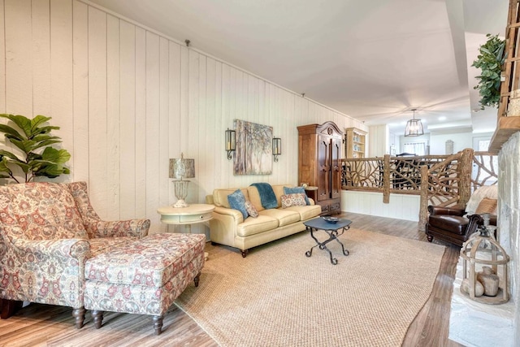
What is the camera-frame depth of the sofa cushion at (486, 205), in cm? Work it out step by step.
Edge pixels: (477, 206), (496, 206)
Real span across the line of sight ≈ 27.6 cm
Apparent span = 496 − 477 = 19 px
Focal length ≈ 230 px
Depth = focal length × real span ÷ apparent span = 230 × 27.6 ÷ 19 = 334.1 cm
